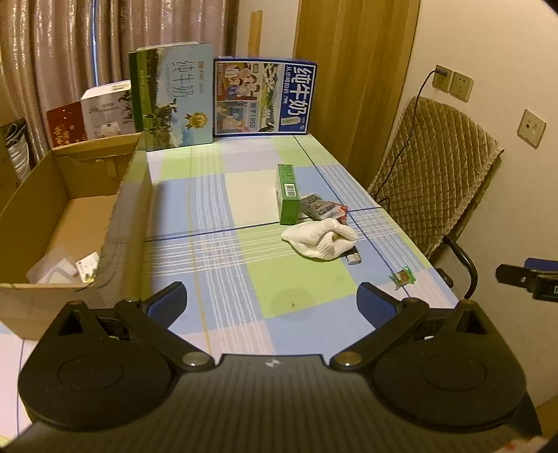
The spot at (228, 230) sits 17.2 inches from the camera.
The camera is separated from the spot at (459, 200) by 26.5 inches.
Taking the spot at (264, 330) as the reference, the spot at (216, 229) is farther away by 5.1 inches.
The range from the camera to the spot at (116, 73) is 42.8 inches.
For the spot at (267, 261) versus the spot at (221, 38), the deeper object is the spot at (221, 38).
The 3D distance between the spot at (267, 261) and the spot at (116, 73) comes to 56.0 inches.
